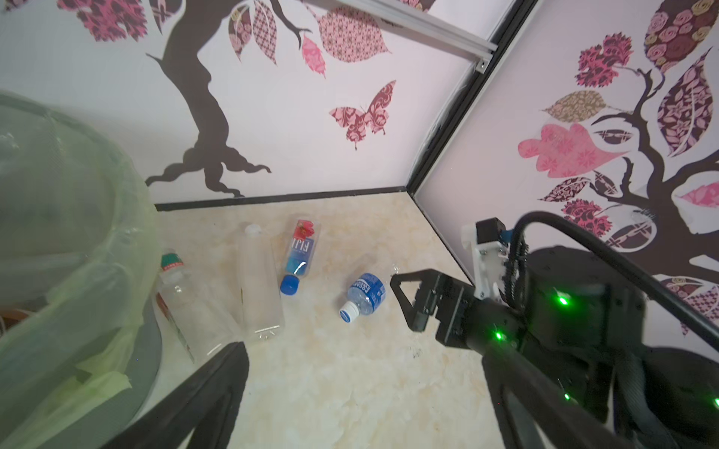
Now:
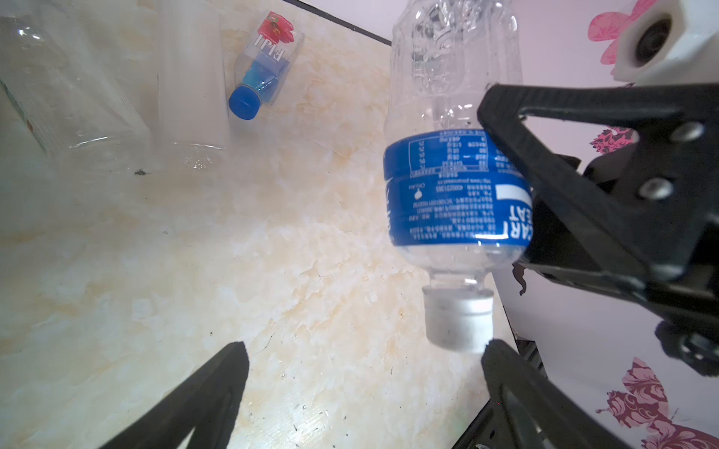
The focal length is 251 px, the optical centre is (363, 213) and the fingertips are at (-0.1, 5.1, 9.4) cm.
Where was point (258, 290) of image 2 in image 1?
[312, 427]
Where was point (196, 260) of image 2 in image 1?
[268, 411]
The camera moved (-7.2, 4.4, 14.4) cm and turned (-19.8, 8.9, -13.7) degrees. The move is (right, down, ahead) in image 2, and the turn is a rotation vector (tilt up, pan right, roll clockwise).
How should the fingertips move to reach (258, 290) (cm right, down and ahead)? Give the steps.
In image 1: (312, 427)
Lens distortion: small
Corrected for the turn = (312, 427) rotated by (19.8, -8.9, 13.7) degrees = (250, 296)
Parallax in x = 250 - 258 = -8 px, too small to triangulate
Depth: about 27.2 cm
Right of the camera: about -11.4 cm
Down from the camera: about 7.8 cm
From the fingertips = (right, down, depth) - fingertips = (-11.4, 7.8, 27.2) - (-0.1, 5.1, 9.4) = (-11.3, 2.7, 17.8) cm
Between the fingers? no
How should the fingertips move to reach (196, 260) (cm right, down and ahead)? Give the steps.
In image 1: (268, 411)
Lens distortion: small, but non-square pixels can throw off triangulation
Depth: about 24.7 cm
Right of the camera: about -16.5 cm
Down from the camera: about 4.3 cm
From the fingertips = (right, down, depth) - fingertips = (-16.5, 4.3, 24.7) - (-0.1, 5.1, 9.4) = (-16.4, -0.8, 15.3) cm
Between the fingers? no
